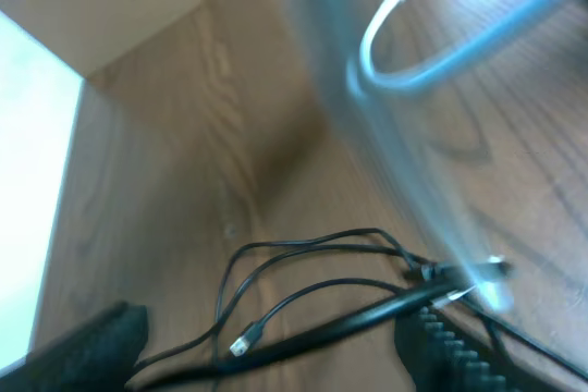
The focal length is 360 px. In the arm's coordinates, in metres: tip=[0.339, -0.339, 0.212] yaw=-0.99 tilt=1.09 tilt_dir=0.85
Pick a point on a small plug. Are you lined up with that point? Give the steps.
Small plug: pixel (252, 333)
Where the gripper would land if lowered vertically: (405, 385)
Offset right in the image ≈ -0.127 m
Offset up in the image ≈ 0.047 m
Image right, in the arm's axes = (cos(yaw), sin(yaw)) = (cos(-0.99), sin(-0.99)) = (0.549, -0.836)
Image up, in the arm's axes = (-sin(yaw), cos(yaw)) = (0.836, 0.549)
Move = offset right × image right + offset up × image up = -0.127 × (0.549, -0.836) + 0.047 × (0.836, 0.549) = (-0.030, 0.132) m
New position = tip + move = (0.339, -0.339) + (-0.030, 0.132) = (0.309, -0.207) m
Length of the move = √((-0.030)² + 0.132²) = 0.135 m
Lined up (within 0.02 m)? 0.135 ≥ 0.02, so no
